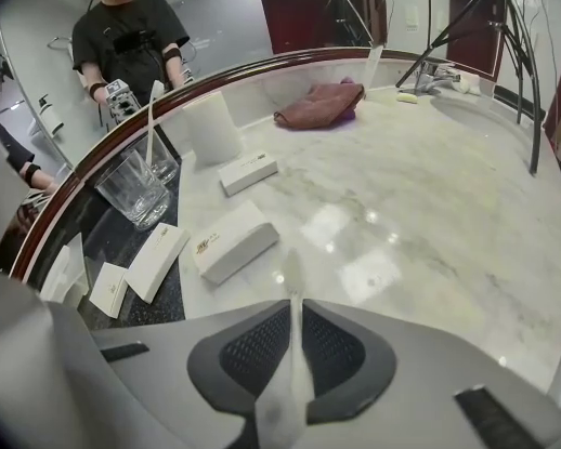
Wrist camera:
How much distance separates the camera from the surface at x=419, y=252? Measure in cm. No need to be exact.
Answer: I'd estimate 10 cm.
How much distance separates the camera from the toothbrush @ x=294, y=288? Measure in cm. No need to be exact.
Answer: I'd estimate 12 cm.
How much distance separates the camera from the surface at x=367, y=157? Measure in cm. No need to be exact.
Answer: I'd estimate 19 cm.
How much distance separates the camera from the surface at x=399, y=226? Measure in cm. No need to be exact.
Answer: I'd estimate 12 cm.
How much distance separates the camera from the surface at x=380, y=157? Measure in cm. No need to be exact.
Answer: I'd estimate 18 cm.
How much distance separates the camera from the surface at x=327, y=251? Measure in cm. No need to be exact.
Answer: I'd estimate 13 cm.
